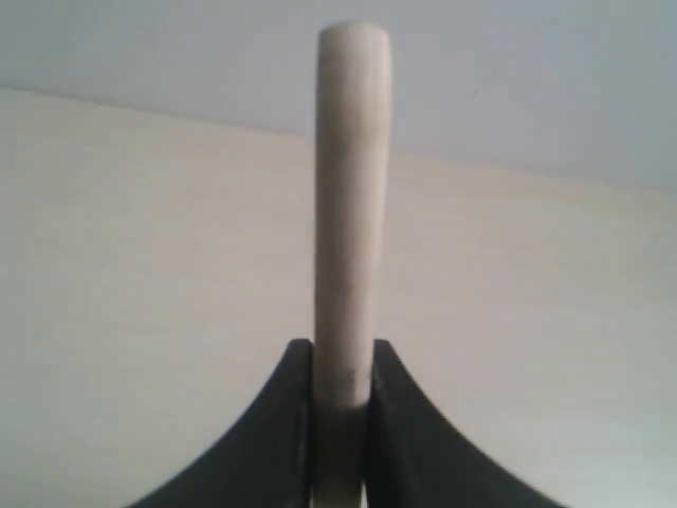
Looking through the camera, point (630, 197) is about 56cm away.
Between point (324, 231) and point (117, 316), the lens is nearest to point (324, 231).
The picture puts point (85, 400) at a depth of 29cm.
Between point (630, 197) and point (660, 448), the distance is 28cm.
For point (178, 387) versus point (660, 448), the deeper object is point (660, 448).
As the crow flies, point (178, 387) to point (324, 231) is 26cm.
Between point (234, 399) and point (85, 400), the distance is 8cm.
